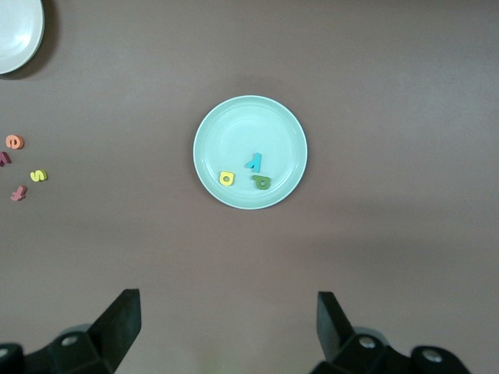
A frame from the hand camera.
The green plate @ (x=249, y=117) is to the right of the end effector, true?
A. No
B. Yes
B
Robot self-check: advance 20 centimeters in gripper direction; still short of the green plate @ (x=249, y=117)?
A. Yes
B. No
A
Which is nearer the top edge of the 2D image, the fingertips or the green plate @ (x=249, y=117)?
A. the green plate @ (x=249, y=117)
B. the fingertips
A
